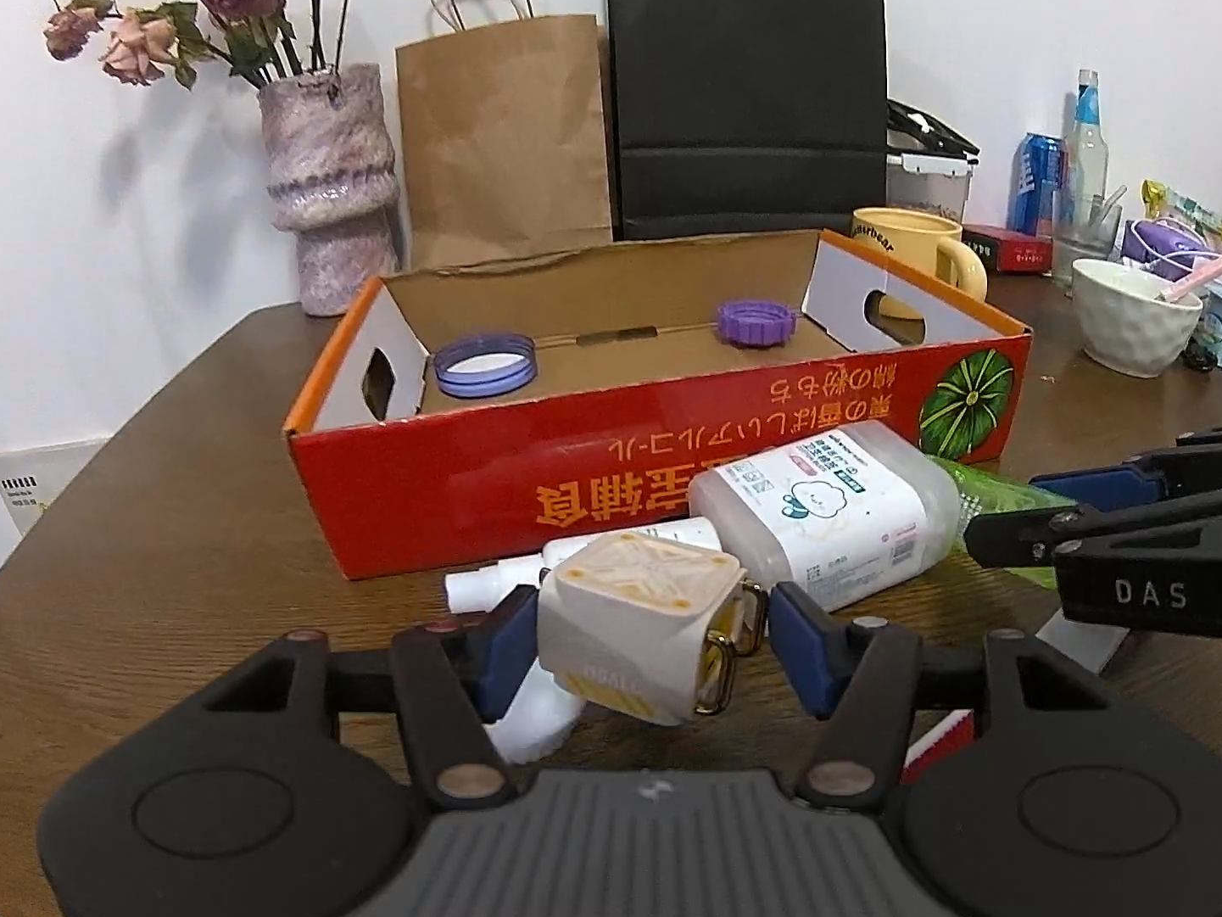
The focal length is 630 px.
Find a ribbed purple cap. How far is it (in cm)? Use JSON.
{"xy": [757, 321], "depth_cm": 41.1}
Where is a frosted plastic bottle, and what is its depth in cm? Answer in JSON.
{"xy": [831, 511], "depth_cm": 19.7}
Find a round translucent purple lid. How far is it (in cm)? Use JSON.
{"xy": [484, 365], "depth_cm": 38.9}
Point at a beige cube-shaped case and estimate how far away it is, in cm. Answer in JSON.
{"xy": [645, 629], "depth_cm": 13.0}
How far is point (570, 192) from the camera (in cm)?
54.6
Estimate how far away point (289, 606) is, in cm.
21.8
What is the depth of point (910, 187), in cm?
55.5
